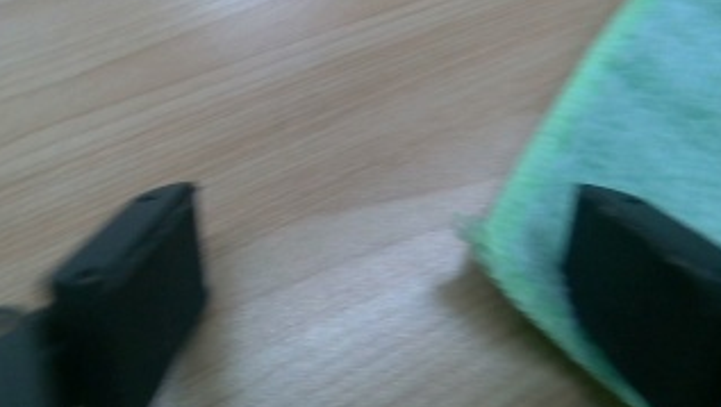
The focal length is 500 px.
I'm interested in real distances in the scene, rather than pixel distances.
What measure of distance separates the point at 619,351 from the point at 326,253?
0.058 metres

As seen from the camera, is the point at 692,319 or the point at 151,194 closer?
the point at 692,319

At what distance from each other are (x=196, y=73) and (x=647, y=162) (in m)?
0.108

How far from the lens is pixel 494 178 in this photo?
116 millimetres

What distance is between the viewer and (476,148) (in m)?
0.120

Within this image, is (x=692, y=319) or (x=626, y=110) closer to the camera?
(x=692, y=319)

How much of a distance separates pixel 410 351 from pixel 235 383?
3.5cm

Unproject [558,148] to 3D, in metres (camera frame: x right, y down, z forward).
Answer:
(0.042, -0.012, 0.107)

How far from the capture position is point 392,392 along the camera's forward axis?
9.3 cm

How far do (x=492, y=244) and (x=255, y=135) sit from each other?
0.061 metres

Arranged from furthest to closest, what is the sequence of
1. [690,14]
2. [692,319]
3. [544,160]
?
[690,14]
[544,160]
[692,319]

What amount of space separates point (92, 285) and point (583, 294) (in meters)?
0.076

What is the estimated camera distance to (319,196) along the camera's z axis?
113mm

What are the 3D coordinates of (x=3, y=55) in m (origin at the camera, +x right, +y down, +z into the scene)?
(-0.094, -0.039, 0.129)

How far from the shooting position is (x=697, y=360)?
6.2 cm

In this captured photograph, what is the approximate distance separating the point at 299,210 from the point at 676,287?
0.073 metres

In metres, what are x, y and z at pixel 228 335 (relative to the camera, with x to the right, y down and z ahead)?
(-0.026, 0.026, 0.097)

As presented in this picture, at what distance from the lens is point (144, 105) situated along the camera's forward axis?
123 millimetres

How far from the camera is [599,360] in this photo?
9.2 centimetres

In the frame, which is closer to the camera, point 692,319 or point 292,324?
point 692,319

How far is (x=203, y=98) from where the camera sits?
12.5cm

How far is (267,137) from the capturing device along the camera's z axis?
12.0 centimetres

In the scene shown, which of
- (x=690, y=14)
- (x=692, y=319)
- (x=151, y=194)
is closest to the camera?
(x=692, y=319)
